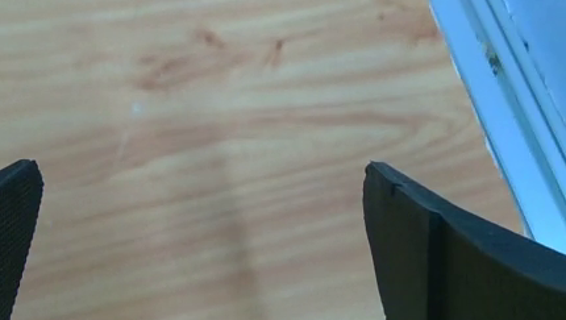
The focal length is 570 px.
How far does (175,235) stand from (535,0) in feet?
0.920

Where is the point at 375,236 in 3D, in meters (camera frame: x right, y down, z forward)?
(0.022, 0.018, 0.142)

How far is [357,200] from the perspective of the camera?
0.992 ft

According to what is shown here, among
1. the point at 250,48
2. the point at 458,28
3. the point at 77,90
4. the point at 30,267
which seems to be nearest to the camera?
the point at 30,267

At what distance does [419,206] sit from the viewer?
0.372ft

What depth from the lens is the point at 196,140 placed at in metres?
0.292

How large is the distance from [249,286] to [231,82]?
0.350 ft

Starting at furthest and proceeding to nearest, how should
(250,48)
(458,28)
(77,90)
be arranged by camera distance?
(458,28) → (250,48) → (77,90)

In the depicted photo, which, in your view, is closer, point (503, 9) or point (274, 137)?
point (274, 137)

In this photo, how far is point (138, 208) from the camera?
27.6 cm

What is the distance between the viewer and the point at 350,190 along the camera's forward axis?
30.3 centimetres

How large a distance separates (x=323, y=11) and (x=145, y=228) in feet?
0.530

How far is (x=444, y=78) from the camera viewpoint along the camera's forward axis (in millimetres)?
335

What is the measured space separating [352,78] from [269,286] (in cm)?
12.4

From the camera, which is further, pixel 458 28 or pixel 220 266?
pixel 458 28

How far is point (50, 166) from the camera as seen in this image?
272 millimetres

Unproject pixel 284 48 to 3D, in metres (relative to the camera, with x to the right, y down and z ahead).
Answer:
(0.001, -0.064, 0.319)

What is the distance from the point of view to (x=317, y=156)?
1.000ft

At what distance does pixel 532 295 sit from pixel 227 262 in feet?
0.704

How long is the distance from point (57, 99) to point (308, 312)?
0.165 meters

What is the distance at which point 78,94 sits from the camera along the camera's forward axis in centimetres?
28.5

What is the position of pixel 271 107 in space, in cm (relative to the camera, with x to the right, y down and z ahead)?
(-0.7, -2.9, 30.7)

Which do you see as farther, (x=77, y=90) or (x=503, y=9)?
(x=503, y=9)
